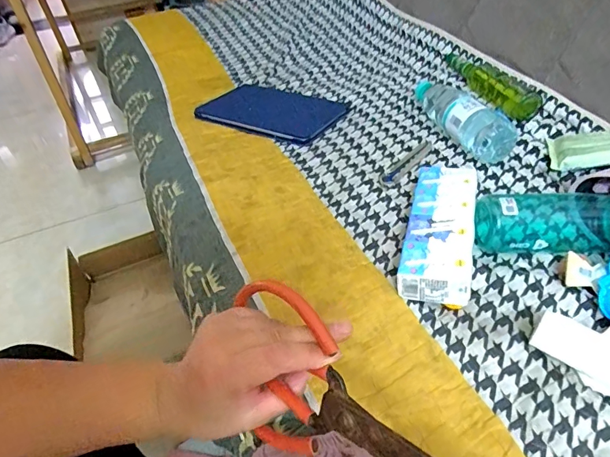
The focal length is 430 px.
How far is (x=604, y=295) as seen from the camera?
1.483 ft

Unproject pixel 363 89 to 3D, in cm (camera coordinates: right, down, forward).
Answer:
(11.8, -28.1, 85.9)

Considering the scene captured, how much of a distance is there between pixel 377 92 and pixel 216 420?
71.3 cm

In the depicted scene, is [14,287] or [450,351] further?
[14,287]

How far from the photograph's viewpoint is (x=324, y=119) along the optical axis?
763mm

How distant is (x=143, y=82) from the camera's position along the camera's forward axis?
0.935m

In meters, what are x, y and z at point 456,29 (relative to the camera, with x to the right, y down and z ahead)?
(0.315, -0.415, 0.888)

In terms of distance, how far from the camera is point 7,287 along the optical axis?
112.4cm

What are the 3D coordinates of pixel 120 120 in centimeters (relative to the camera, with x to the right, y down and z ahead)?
(-76.5, -44.6, 176.4)

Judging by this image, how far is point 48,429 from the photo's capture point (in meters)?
0.295

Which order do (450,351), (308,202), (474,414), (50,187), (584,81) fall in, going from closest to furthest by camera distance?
(474,414) → (450,351) → (308,202) → (584,81) → (50,187)

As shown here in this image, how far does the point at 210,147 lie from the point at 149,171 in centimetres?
12.8

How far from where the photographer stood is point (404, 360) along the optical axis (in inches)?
16.36

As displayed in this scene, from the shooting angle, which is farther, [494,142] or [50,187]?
[50,187]

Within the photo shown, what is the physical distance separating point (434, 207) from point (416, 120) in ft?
0.888

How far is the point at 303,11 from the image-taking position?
121.8cm

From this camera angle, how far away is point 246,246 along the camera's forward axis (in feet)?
1.715

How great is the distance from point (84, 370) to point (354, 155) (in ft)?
1.578

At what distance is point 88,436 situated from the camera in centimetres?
30.2

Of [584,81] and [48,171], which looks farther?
[48,171]

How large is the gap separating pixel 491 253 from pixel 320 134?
34.0 centimetres

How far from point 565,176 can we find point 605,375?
288mm

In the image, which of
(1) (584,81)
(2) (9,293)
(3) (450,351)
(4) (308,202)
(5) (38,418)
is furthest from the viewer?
(2) (9,293)
